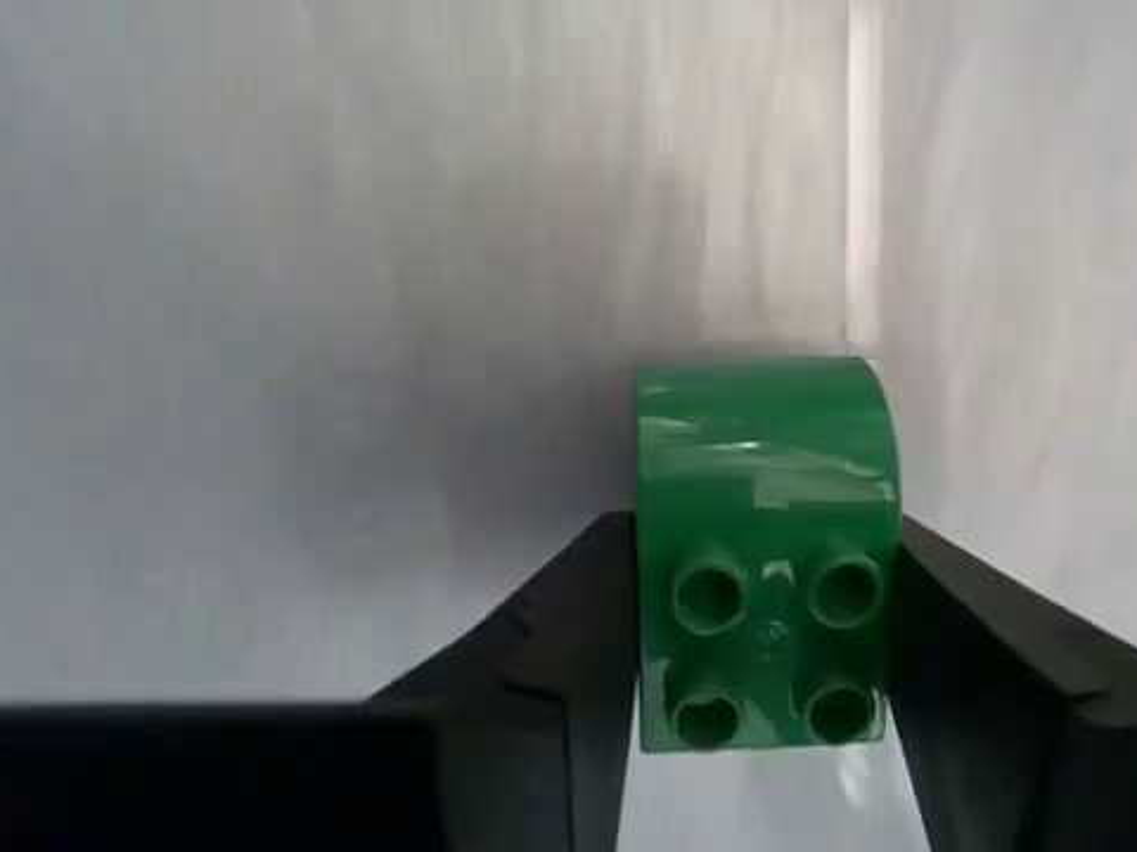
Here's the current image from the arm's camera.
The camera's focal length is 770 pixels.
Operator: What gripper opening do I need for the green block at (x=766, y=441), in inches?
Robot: around 1.2in
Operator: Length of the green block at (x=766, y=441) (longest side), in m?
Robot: around 0.048m
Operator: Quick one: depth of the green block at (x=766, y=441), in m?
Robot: around 0.090m
